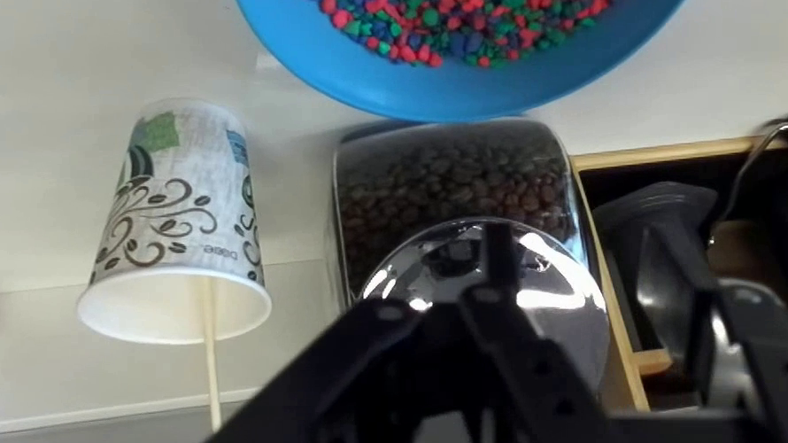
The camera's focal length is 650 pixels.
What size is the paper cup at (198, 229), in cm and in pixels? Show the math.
True size ≈ 13.2 cm
Edges: (162, 342), (234, 118)
Apparent size = sqrt((234 - 162)^2 + (342 - 118)^2) = 235 px
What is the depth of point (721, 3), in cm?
35.6
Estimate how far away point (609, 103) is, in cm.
41.9
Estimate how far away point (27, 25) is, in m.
0.298
